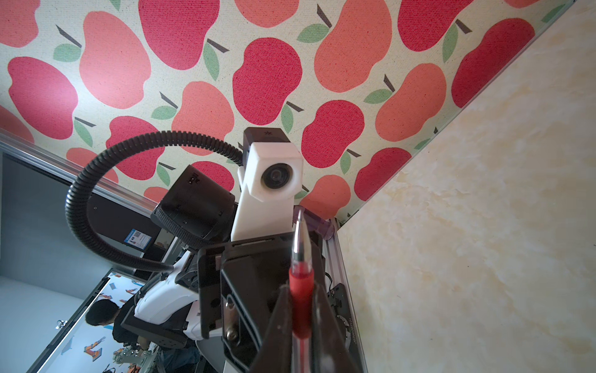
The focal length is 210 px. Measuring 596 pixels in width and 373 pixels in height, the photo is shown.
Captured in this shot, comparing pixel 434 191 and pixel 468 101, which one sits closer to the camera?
pixel 434 191

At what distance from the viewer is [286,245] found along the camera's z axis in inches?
6.27

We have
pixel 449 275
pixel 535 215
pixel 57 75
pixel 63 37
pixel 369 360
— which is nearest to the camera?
pixel 535 215

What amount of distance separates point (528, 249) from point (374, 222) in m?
0.277

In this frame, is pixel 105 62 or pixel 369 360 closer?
pixel 369 360

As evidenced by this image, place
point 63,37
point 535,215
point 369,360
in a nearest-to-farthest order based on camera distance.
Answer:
point 535,215 → point 369,360 → point 63,37

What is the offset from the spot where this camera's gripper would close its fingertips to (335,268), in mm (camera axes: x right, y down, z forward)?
(94, 179, 469)

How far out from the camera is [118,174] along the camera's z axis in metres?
0.593

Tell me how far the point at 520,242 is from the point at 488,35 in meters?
0.427

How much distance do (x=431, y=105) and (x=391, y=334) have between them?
1.593 feet

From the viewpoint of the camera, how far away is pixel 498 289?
0.917 ft

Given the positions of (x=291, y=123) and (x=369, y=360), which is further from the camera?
(x=291, y=123)

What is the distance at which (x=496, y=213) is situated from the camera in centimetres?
32.2

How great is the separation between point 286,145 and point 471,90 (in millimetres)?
595

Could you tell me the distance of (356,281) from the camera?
48.1 centimetres

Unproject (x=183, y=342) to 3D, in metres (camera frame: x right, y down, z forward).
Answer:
(-0.208, 0.273, 0.368)

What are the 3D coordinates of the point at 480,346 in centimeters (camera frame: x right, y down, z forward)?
(23.1, 20.4, 26.8)

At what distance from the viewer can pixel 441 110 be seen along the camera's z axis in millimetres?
531

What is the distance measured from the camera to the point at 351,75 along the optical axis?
48.3cm

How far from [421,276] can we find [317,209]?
0.350 metres

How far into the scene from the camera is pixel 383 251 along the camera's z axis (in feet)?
1.512

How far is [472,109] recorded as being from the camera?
447mm

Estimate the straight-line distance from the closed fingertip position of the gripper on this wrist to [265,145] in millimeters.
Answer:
83

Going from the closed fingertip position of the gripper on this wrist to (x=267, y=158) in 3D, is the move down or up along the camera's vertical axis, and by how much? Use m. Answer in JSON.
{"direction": "up", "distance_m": 0.061}

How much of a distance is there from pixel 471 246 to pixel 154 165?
0.736m

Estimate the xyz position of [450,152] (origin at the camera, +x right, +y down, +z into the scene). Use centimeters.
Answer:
(31.6, -5.0, 44.1)

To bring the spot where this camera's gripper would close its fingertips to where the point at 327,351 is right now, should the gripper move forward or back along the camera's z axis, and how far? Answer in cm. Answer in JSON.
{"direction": "back", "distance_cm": 3.5}
